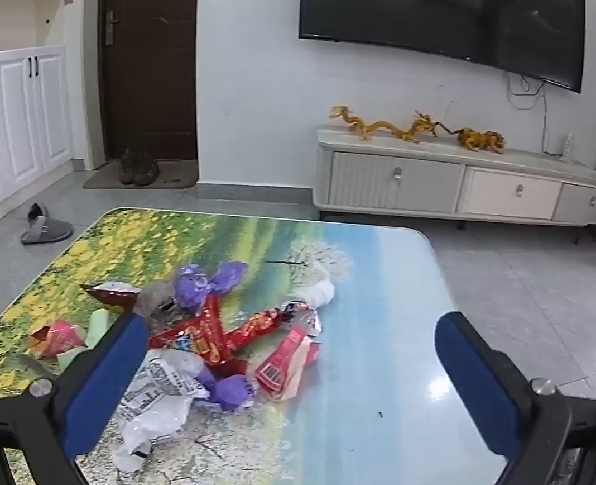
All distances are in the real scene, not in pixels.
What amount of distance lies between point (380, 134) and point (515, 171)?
66.5 centimetres

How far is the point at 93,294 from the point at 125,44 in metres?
2.311

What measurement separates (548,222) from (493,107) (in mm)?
670

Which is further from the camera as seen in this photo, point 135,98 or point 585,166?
point 135,98

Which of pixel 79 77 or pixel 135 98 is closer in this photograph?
pixel 79 77

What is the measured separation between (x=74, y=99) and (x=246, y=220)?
215.1 centimetres

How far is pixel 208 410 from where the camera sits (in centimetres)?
27.4

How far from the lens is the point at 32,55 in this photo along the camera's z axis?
4.486 feet

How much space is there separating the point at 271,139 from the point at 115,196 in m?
0.962

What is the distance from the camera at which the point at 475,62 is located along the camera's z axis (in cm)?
129.6

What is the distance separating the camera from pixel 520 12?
112.2 centimetres

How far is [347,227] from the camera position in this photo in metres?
0.580

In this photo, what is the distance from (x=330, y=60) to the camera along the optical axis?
4.562 ft

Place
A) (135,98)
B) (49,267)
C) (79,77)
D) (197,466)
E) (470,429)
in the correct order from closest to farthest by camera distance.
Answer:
(197,466) < (470,429) < (49,267) < (79,77) < (135,98)

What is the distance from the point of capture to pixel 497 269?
4.275ft

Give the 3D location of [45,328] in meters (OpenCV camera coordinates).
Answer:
(-0.270, 0.099, 0.288)

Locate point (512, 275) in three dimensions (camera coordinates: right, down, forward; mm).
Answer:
(924, 159, 1273)

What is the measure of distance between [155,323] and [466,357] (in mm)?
328

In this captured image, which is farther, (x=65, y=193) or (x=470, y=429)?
(x=65, y=193)

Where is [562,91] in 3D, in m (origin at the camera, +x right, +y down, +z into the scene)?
(1.490, -0.796, 1.350)

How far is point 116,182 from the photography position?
1936 mm

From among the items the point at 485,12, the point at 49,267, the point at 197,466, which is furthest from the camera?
the point at 485,12

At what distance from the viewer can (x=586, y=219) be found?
141.0cm
